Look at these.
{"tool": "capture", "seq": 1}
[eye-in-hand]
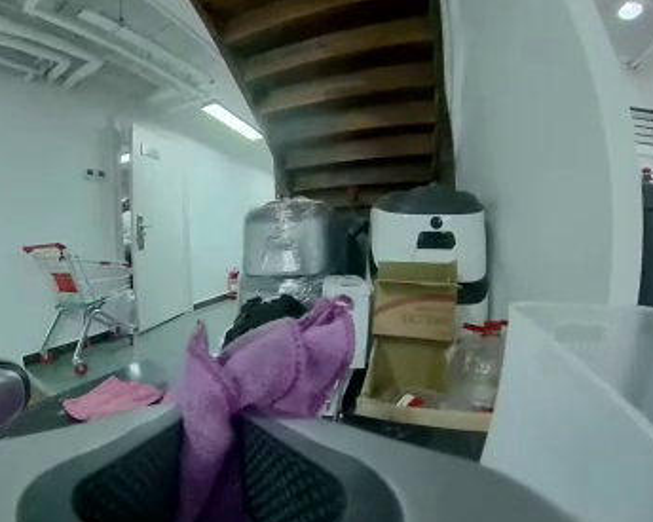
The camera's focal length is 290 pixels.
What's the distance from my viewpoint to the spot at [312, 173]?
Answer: Approx. 2.51m.
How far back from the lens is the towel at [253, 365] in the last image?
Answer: Approx. 0.10m.
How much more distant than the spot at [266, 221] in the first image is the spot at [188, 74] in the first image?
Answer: Approx. 0.49m.
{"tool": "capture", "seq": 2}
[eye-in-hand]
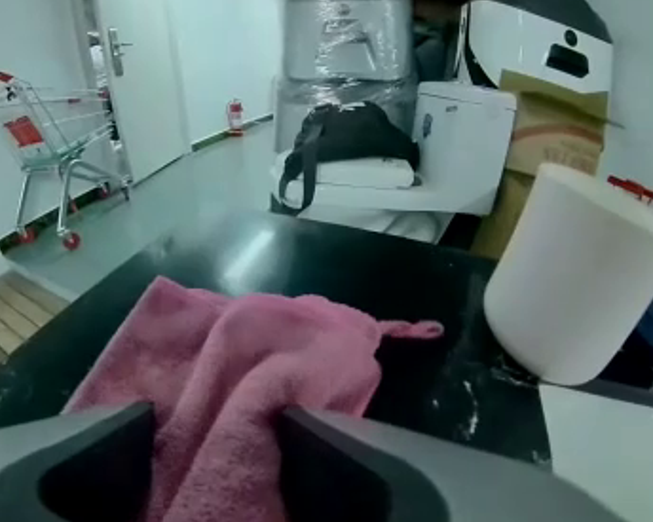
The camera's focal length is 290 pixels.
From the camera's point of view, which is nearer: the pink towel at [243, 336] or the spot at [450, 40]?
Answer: The pink towel at [243, 336].
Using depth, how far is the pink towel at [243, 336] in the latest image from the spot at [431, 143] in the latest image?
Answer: Approx. 0.89m.
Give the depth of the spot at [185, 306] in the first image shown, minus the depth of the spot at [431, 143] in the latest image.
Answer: 2.11m.
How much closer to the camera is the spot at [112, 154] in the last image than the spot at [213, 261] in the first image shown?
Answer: 1.98m.
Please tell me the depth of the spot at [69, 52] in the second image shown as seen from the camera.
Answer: Approx. 1.03m.
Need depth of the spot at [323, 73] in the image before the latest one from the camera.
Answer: Approx. 1.72m.
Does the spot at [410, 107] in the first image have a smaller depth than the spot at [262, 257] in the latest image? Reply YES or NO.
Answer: NO.
